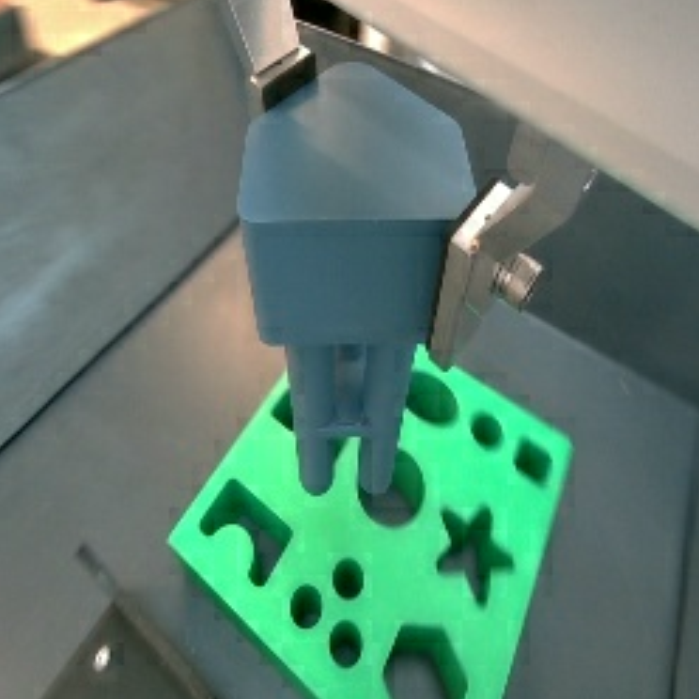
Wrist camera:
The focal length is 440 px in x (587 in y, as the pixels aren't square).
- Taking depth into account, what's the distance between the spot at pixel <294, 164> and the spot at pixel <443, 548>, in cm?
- approx. 26.0 cm
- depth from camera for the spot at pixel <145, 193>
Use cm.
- approx. 51.1 cm
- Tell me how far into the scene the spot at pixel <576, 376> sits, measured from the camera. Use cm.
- approx. 46.9 cm
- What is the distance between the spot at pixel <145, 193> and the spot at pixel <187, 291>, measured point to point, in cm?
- approx. 10.0 cm
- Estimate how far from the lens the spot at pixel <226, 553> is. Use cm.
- approx. 31.4 cm
